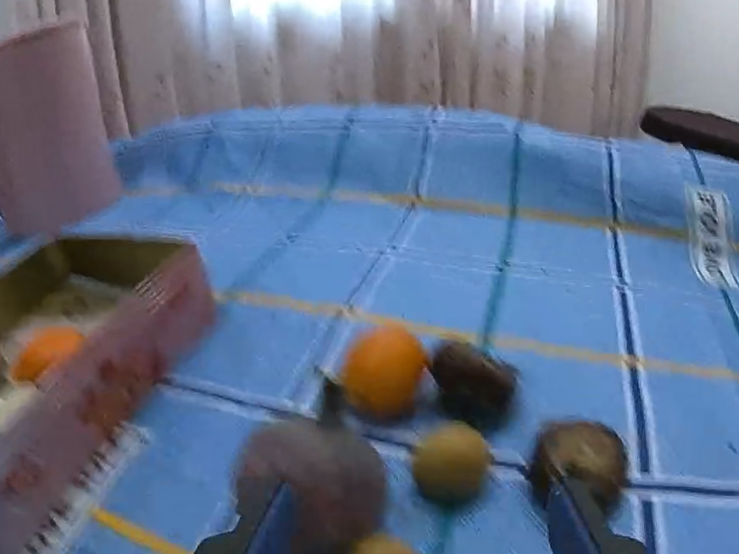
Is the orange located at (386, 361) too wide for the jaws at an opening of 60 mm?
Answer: No
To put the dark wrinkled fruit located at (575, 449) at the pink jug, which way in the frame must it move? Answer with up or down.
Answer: Up
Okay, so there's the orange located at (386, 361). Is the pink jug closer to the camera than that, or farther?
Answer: Farther
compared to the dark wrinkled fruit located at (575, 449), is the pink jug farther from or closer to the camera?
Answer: Farther
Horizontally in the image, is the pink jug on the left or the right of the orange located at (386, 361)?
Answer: Left
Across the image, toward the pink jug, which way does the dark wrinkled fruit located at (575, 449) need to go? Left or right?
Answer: Left
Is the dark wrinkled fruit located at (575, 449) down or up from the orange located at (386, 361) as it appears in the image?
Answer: Down
